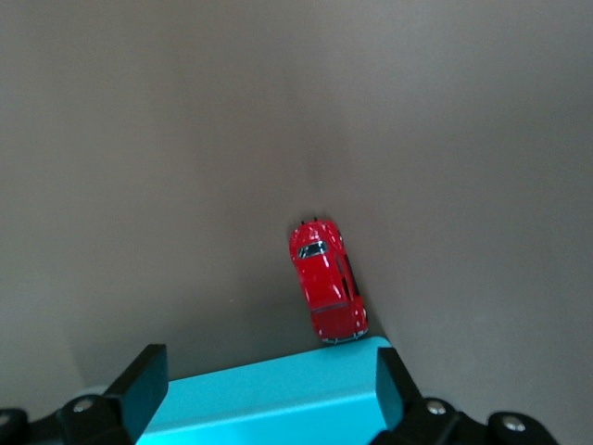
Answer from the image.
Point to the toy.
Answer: 327,284
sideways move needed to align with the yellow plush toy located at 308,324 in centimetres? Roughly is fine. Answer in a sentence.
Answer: I can't tell, because I don't see any yellow plush toy.
